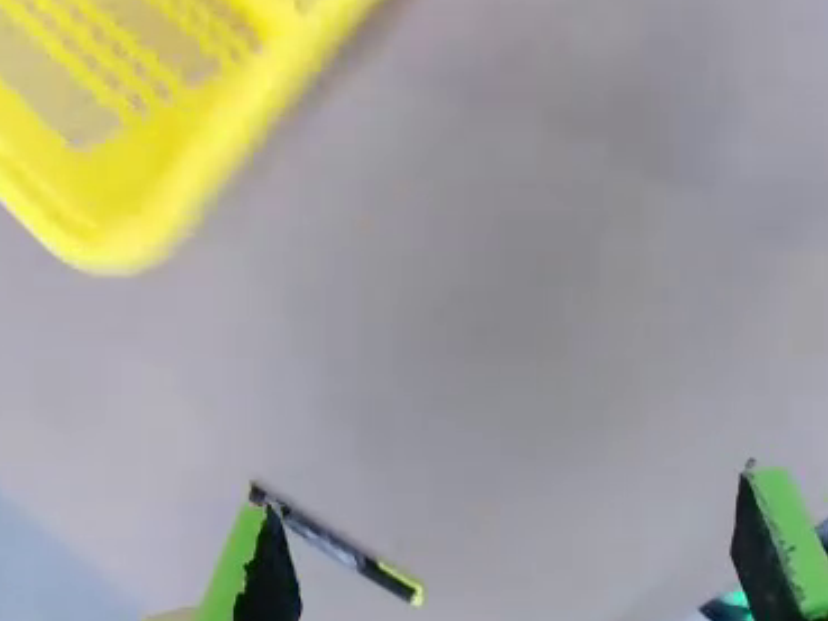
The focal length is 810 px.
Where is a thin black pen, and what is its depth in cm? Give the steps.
Position in the image: (333, 543)
Endpoints: (249, 491), (421, 598)
Span in pixels = √((421 − 249)² + (598 − 491)²) = 203 px
True span ≈ 12.9 cm
Depth = focal length × true span ÷ span in pixels = 810 × 12.9 ÷ 203 = 51.5 cm
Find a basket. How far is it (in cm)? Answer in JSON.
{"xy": [86, 5], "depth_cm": 28.1}
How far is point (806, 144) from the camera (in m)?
0.36
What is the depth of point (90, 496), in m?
0.52
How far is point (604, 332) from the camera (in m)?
0.41
